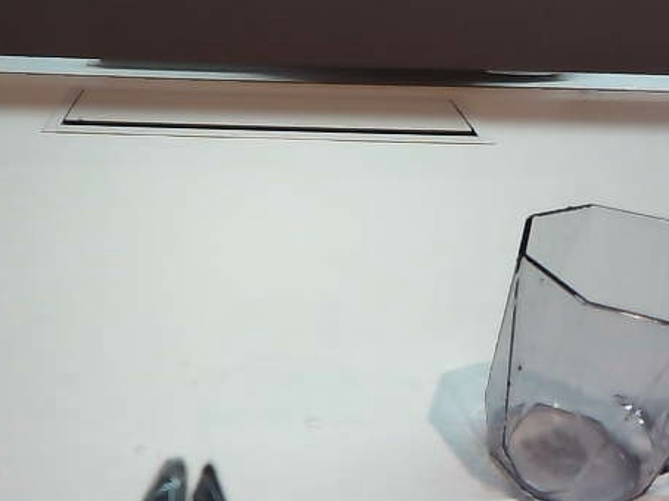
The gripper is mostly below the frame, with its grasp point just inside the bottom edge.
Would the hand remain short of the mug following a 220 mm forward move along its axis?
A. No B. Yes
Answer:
A. No
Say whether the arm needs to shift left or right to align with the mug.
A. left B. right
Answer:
B. right
